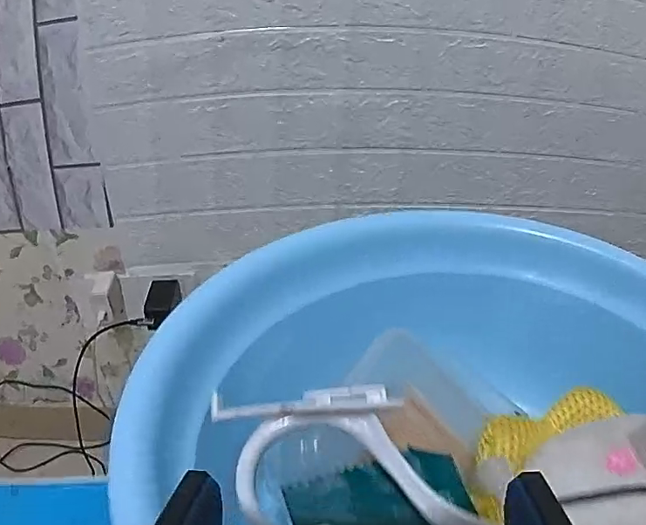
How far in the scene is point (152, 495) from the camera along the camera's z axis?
12.9 cm

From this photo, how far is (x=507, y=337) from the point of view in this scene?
0.838 feet

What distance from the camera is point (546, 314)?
0.250 m

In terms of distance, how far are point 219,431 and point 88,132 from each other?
0.543 m

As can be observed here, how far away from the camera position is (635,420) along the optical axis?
0.147 meters

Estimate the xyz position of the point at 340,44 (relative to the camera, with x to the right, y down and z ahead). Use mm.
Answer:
(16, -246, 569)

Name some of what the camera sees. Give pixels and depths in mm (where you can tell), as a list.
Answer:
- white plastic hook (406, 476): 137 mm
- power cable (43, 420)
- light blue basin (323, 271): 240 mm
- yellow mesh pouch (549, 420)

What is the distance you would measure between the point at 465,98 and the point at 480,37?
0.260 feet

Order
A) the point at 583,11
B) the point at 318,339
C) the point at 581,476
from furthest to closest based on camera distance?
1. the point at 583,11
2. the point at 318,339
3. the point at 581,476

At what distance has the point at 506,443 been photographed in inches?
6.15

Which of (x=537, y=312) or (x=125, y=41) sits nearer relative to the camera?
(x=537, y=312)

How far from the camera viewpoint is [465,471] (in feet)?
0.479

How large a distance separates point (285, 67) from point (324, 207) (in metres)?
0.187

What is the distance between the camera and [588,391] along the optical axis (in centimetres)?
18.1

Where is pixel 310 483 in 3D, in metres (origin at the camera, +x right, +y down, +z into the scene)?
(-0.004, 0.063, 0.146)

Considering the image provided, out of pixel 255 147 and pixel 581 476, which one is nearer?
pixel 581 476

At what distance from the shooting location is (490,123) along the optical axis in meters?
0.622

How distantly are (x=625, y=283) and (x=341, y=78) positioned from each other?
1.447 feet
